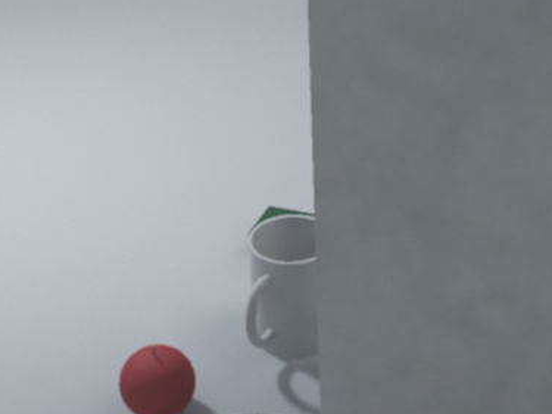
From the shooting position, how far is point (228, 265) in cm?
122.4

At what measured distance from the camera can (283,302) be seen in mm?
1058

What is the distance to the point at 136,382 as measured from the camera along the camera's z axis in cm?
99.7

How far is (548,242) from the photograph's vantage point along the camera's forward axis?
606mm

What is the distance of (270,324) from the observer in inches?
42.48

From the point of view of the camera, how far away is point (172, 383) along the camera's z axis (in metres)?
1.00

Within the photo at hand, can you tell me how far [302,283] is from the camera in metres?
1.05

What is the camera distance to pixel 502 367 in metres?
0.66

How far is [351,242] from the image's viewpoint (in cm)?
63.9
